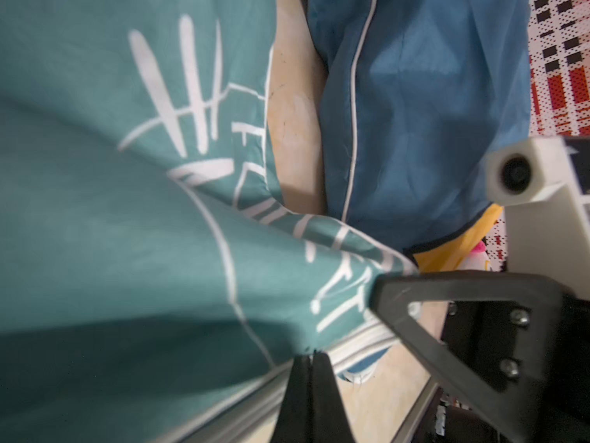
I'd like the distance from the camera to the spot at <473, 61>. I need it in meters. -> It's roughly 0.178 m from the lens.
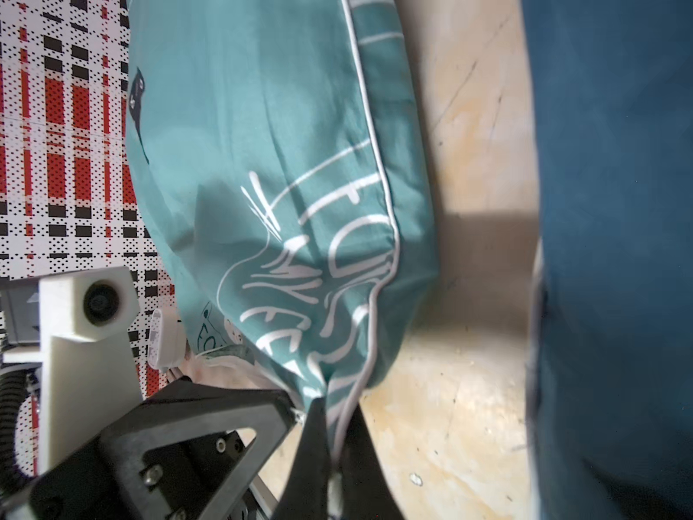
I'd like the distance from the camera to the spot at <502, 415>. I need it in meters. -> It's roughly 0.124 m from the lens.
